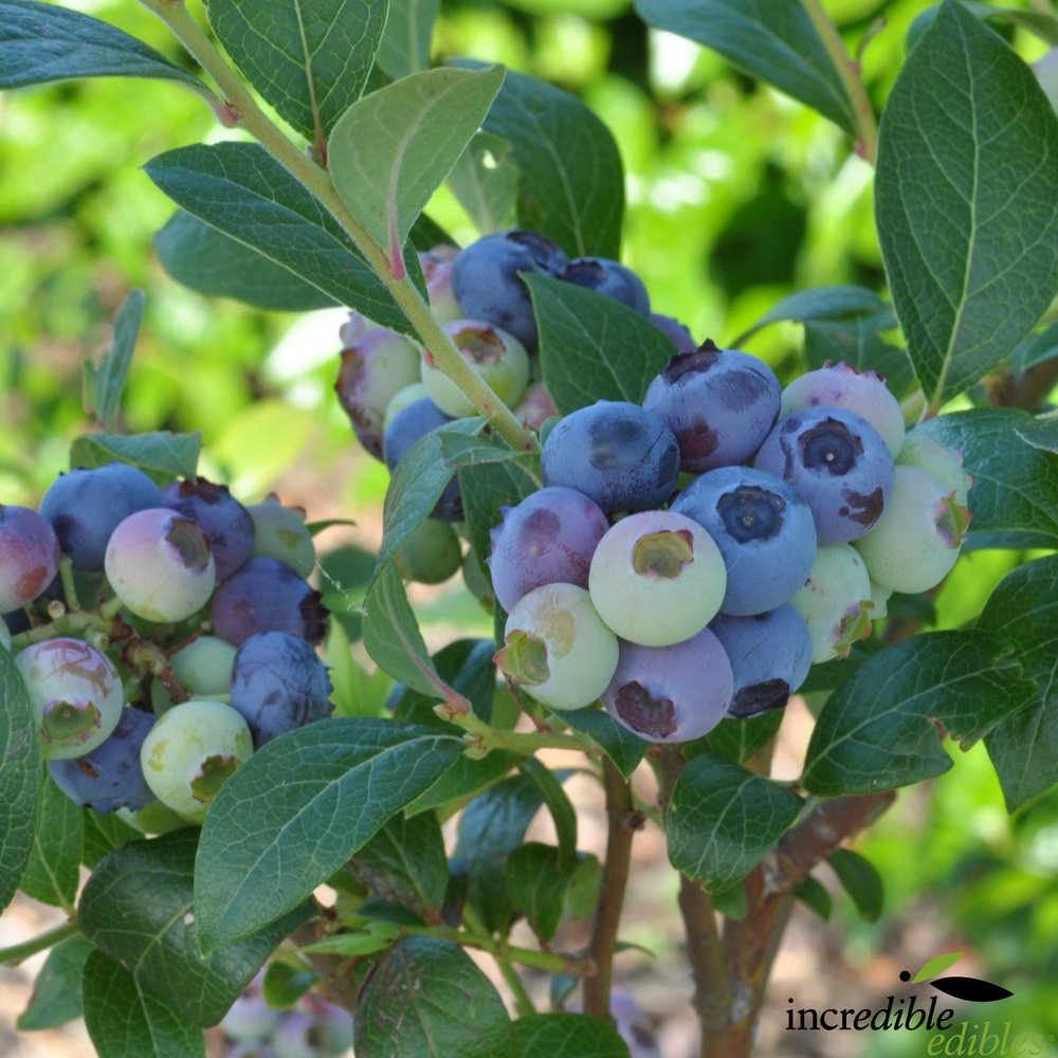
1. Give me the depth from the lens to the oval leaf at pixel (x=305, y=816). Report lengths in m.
0.248 meters
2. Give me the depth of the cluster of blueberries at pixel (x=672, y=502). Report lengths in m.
0.241 meters
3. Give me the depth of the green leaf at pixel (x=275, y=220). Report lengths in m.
0.254 meters
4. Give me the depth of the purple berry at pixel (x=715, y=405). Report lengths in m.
0.236 meters
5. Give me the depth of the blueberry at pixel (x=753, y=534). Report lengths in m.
0.226 meters
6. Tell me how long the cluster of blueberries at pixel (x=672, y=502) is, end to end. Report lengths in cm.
7.0 centimeters
